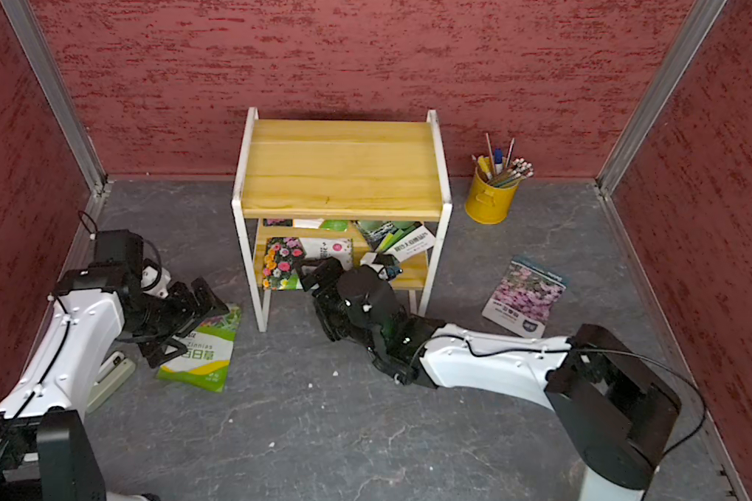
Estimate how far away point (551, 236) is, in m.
1.14
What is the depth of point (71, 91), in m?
1.09
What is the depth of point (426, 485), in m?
0.82
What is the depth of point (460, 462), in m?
0.85
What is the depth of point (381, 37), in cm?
99.1
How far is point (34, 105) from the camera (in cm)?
101.5
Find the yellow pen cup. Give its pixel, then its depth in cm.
(491, 197), 108.8 cm
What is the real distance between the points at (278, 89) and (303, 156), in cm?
33.8
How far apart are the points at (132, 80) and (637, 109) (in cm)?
103.5
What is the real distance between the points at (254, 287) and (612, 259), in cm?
74.7
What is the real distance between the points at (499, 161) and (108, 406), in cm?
87.4
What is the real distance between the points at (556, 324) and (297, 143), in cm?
59.7
